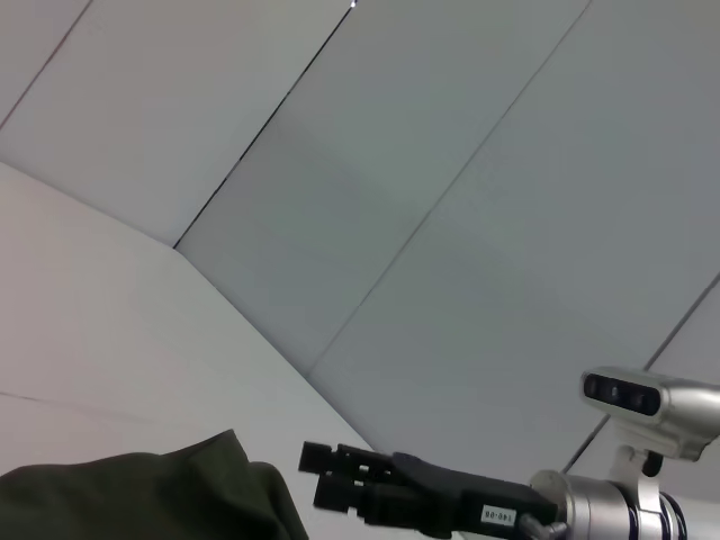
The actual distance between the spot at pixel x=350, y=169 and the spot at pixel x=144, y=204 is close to 35 cm.
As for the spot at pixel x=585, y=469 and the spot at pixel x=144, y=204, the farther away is the spot at pixel x=144, y=204.
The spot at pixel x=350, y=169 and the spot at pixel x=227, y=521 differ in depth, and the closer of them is the spot at pixel x=227, y=521.
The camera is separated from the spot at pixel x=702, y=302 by 84 cm.
